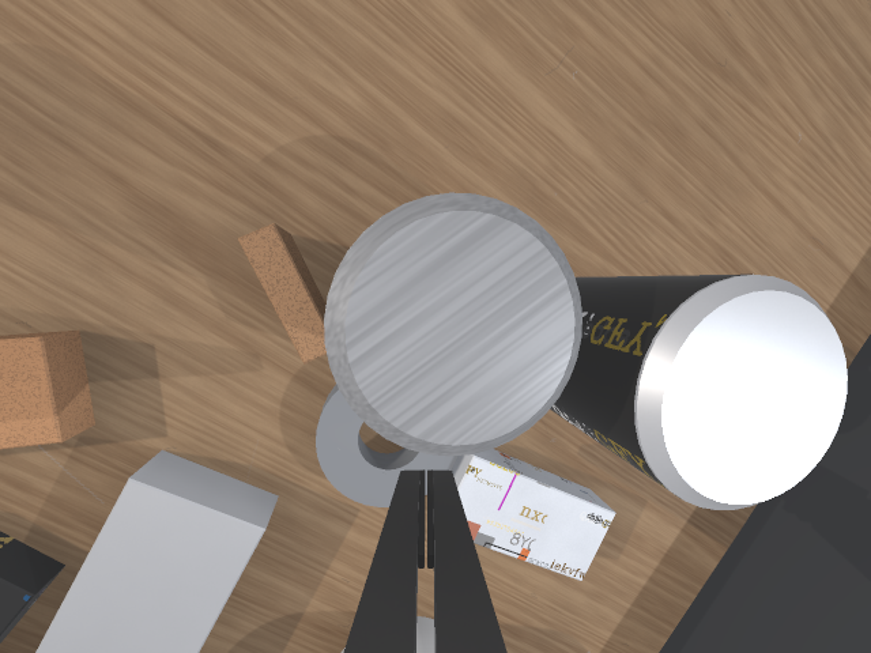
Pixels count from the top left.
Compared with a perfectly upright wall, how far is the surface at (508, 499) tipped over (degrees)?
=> 90 degrees
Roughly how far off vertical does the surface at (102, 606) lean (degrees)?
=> 90 degrees
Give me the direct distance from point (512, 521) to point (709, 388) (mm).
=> 135 millimeters
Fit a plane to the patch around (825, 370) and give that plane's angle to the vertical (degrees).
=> 90 degrees
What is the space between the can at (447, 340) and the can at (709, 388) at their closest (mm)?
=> 26 millimeters
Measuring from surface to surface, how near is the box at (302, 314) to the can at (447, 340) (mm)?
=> 8 millimeters
